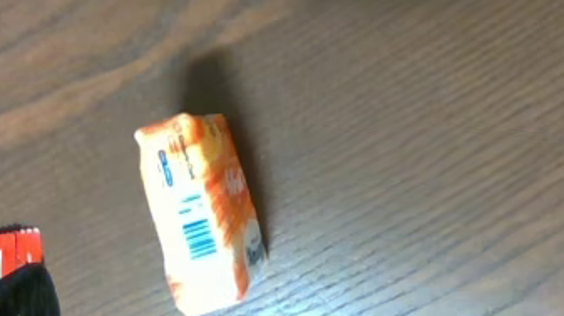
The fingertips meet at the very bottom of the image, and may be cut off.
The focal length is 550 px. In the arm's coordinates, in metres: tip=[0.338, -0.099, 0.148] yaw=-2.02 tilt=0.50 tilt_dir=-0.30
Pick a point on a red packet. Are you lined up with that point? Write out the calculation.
Red packet: pixel (5, 248)
Going straight down, the gripper lands at: (347, 201)
Gap right in the picture ≈ -0.169 m
Gap up in the picture ≈ -0.026 m
Picture right, in the arm's axes = (cos(yaw), sin(yaw)) = (cos(-2.02), sin(-2.02)) = (-0.434, -0.901)
Picture up, in the arm's axes = (-sin(yaw), cos(yaw)) = (0.901, -0.434)
Move = gap right × picture right + gap up × picture up = -0.169 × (-0.434, -0.901) + (-0.026) × (0.901, -0.434) = (0.050, 0.164) m
Goal = tip + move = (0.338, -0.099) + (0.050, 0.164) = (0.388, 0.065) m
Length of the move = √(0.050² + 0.164²) = 0.171 m
Lined up (within 0.02 m)? 0.171 ≥ 0.02, so no
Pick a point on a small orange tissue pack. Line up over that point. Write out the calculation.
Small orange tissue pack: pixel (201, 208)
Going straight down, the gripper lands at: (347, 201)
Gap right in the picture ≈ -0.053 m
Gap up in the picture ≈ 0.002 m
Picture right, in the arm's axes = (cos(yaw), sin(yaw)) = (cos(-2.02), sin(-2.02)) = (-0.434, -0.901)
Picture up, in the arm's axes = (-sin(yaw), cos(yaw)) = (0.901, -0.434)
Move = gap right × picture right + gap up × picture up = -0.053 × (-0.434, -0.901) + 0.002 × (0.901, -0.434) = (0.025, 0.047) m
Goal = tip + move = (0.338, -0.099) + (0.025, 0.047) = (0.363, -0.052) m
Length of the move = √(0.025² + 0.047²) = 0.053 m
Lined up before the move (within 0.02 m)? 0.053 ≥ 0.02, so no
